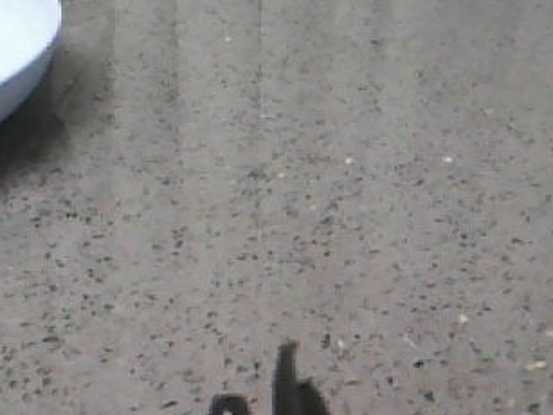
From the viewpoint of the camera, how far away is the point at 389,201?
0.932 feet

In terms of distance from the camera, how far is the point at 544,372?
21.7 cm

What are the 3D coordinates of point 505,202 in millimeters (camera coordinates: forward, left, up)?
(285, -73, 1)

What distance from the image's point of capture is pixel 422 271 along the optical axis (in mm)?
251

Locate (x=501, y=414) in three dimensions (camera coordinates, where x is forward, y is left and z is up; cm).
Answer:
(20.4, -5.1, -4.7)

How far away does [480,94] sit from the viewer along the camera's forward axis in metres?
0.356

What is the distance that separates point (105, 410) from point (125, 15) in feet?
0.881

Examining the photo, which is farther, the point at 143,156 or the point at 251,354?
the point at 143,156

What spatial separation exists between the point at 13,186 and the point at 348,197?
10.9 centimetres

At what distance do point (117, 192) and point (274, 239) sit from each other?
0.189 feet

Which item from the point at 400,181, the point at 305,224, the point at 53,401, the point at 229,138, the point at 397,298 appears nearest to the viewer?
the point at 53,401

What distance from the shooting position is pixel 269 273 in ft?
0.817

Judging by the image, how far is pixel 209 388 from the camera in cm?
20.9

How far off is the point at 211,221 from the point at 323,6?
20.6 cm

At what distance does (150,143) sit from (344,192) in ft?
0.244

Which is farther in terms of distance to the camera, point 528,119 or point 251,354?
point 528,119

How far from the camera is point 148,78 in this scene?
36.6cm

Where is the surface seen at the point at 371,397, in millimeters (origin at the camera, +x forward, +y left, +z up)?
(208, -22, -44)

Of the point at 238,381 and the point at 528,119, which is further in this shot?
the point at 528,119

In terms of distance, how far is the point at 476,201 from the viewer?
0.285 meters

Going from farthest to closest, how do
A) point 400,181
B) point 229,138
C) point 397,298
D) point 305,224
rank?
point 229,138
point 400,181
point 305,224
point 397,298

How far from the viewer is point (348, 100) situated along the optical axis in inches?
13.75

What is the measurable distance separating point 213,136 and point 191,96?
0.036 meters
